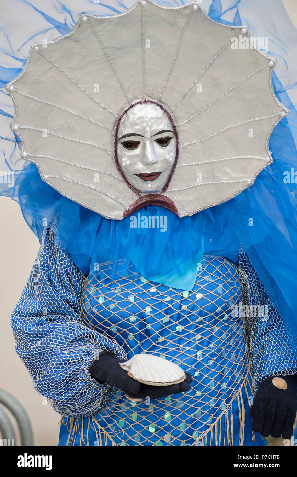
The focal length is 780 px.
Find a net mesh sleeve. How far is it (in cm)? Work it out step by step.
Location: (59, 334)
Edge pixels: (45, 228), (77, 415)
Size in pixels = √((77 - 45)² + (415 - 228)²) = 190 px
Real size ≈ 41.1 cm
Distance = focal length · real size / size in pixels = 780 · 41.1 / 190 = 168.7 cm
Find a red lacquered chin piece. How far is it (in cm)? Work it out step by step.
Location: (151, 202)
Edge pixels: (124, 211), (173, 201)
Size in pixels = √((173 - 124)² + (211 - 201)²) = 50 px
Real size ≈ 10.8 cm
Distance = focal length · real size / size in pixels = 780 · 10.8 / 50 = 168.5 cm
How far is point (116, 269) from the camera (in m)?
1.723
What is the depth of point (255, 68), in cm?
161.3
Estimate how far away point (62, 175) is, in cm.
169.4
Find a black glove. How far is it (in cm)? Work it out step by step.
Location: (127, 383)
Edge pixels: (90, 367), (189, 388)
Size in pixels = √((189 - 90)² + (388 - 367)²) = 101 px
Real size ≈ 20.7 cm
Distance = focal length · real size / size in pixels = 780 · 20.7 / 101 = 159.9 cm
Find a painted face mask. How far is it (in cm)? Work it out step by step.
Location: (146, 147)
Edge pixels: (145, 102), (148, 193)
Size in pixels = √((148 - 145)² + (193 - 102)²) = 91 px
Real size ≈ 19.5 cm
Distance = focal length · real size / size in pixels = 780 · 19.5 / 91 = 167.1 cm
